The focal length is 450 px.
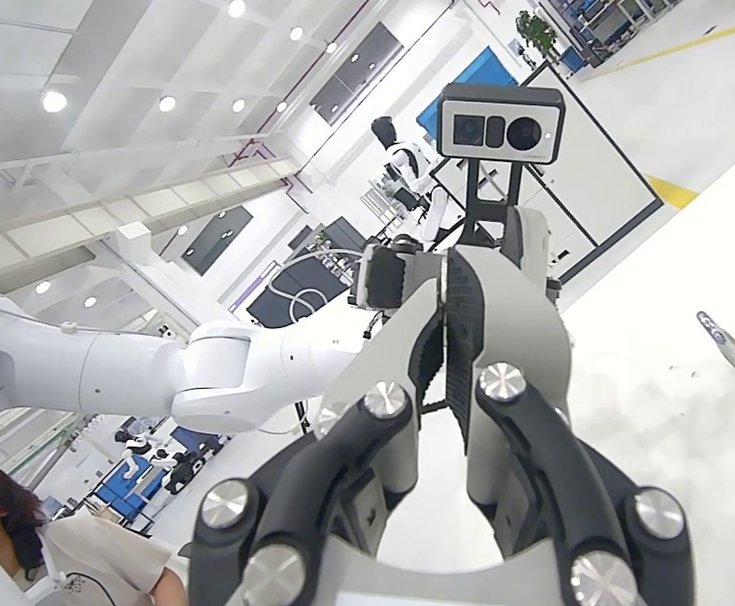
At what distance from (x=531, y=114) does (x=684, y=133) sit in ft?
10.355

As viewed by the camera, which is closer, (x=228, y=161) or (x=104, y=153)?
(x=104, y=153)

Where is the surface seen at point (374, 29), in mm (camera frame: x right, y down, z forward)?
(136, -4050, 6275)

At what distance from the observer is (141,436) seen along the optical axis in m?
5.605

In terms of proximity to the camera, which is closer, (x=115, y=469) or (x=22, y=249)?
(x=22, y=249)

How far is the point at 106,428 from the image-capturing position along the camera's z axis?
18.495ft

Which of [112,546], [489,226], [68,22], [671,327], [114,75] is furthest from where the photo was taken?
[114,75]

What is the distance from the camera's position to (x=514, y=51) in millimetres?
5895

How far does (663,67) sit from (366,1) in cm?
427.6

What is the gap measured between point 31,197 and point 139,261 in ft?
3.915

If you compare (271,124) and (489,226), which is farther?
(271,124)

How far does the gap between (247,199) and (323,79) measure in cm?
213.4

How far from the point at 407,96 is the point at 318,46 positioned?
154.2cm

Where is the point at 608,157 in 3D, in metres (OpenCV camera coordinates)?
(1.224, -0.736, 2.040)

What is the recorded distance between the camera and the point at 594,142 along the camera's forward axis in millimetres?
2033

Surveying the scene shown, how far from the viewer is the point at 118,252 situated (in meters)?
5.193

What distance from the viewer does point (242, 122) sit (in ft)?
22.356

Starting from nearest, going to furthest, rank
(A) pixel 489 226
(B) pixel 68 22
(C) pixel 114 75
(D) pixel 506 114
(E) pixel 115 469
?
(D) pixel 506 114
(A) pixel 489 226
(B) pixel 68 22
(C) pixel 114 75
(E) pixel 115 469

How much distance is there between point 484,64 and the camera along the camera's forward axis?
87.70 inches

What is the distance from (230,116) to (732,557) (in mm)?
7369

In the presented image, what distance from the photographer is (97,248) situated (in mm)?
5158

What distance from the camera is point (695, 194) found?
1.923m

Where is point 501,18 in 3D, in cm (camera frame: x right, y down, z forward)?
(193.8, -409.7, 585.5)
